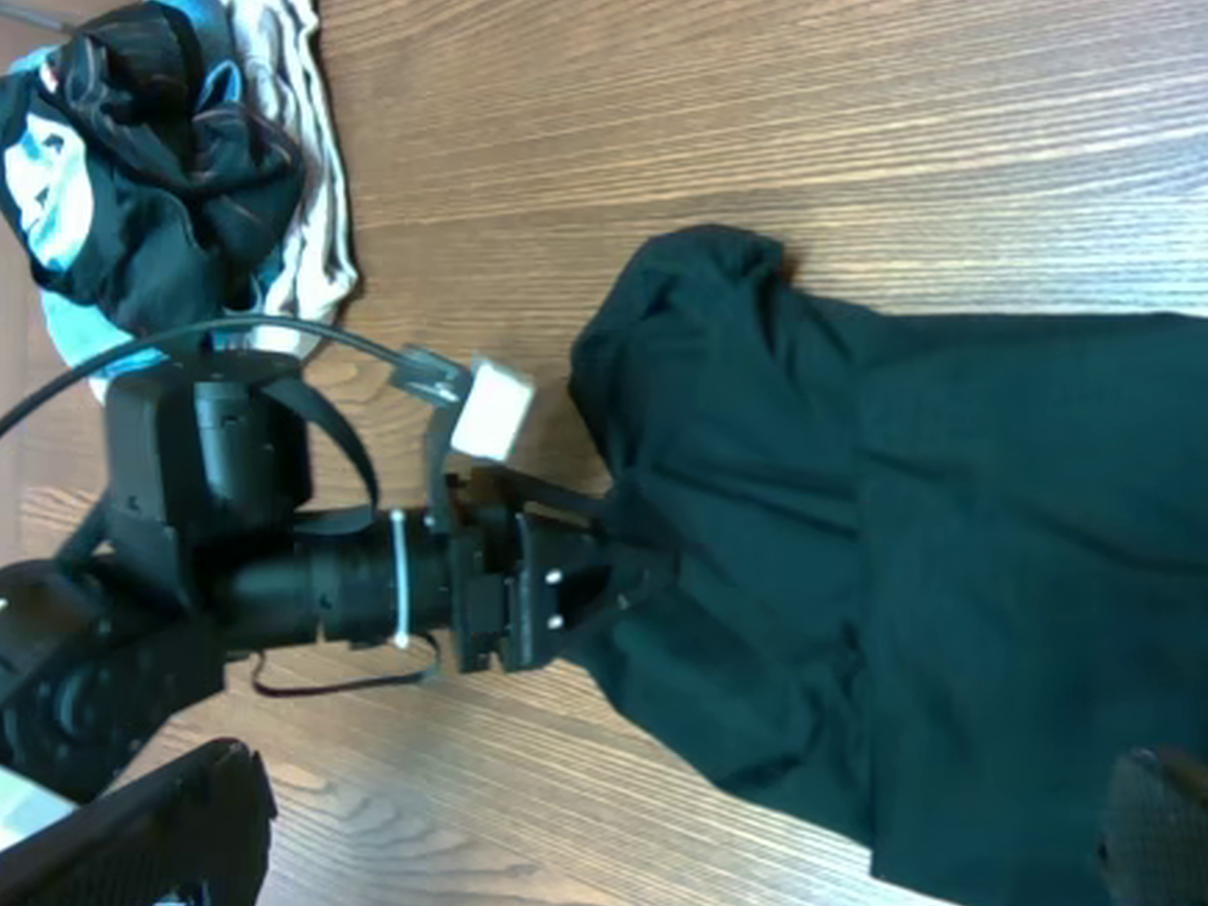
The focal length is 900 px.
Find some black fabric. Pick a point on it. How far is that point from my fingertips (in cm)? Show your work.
Where the fingertips would meet: pixel (682, 792), depth ≈ 9.5 cm
Black fabric: pixel (948, 491), depth ≈ 38.5 cm
Forward = object depth - fingertip depth = 38.5 - 9.5 = 29.0 cm
Right of the fingertips ≈ 11.3 cm
Down from the fingertips ≈ -2.2 cm
Total distance = √(forward² + right² + down²) = √(29.0² + 11.3² + (-2.2)²) = 31.2 cm
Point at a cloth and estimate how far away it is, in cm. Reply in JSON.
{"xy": [270, 9], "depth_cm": 60.7}
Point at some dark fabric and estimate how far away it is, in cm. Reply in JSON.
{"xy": [189, 178], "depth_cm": 52.6}
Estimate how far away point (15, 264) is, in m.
0.832
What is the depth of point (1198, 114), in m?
0.343
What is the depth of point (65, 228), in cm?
56.4
